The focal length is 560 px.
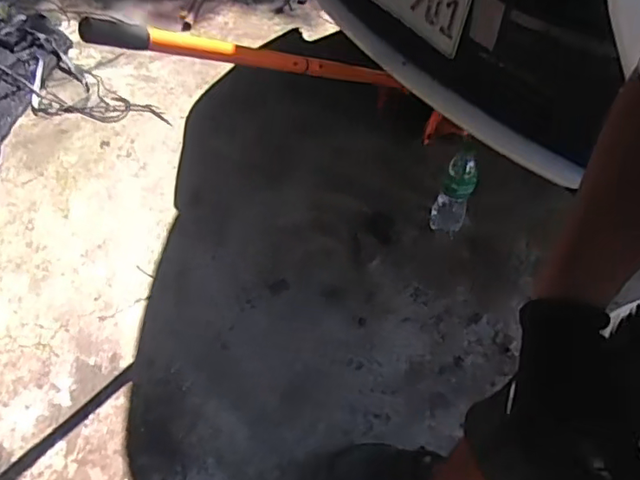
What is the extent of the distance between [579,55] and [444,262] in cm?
58.2

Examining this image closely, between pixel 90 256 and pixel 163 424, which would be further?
pixel 90 256

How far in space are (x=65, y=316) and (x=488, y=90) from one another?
1037mm

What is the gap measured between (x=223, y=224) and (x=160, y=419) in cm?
50.9

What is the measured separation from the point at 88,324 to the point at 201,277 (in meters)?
0.280

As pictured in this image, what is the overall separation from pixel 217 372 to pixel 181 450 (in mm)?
170

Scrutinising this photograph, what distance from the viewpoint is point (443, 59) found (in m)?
1.094

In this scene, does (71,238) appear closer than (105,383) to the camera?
No

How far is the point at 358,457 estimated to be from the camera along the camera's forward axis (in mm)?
1063

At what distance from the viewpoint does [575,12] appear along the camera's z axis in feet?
2.941

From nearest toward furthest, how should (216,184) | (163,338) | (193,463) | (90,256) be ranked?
(193,463) → (163,338) → (90,256) → (216,184)

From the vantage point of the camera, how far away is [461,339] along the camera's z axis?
1.273 m

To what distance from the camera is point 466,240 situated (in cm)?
142.8

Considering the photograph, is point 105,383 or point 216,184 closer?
point 105,383

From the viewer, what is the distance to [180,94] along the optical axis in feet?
5.650

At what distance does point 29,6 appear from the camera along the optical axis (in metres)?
2.088

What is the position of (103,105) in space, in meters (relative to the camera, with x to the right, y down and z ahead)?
(-0.667, -0.415, 1.701)

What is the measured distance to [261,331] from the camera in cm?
126.9

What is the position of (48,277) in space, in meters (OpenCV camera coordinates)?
(-0.661, 0.092, 1.338)

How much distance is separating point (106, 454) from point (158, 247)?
518 millimetres

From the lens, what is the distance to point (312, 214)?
1.468m

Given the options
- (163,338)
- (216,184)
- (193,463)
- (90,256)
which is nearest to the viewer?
(193,463)

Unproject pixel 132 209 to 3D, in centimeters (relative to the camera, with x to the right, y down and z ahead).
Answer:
(-49.7, -8.2, 147.1)
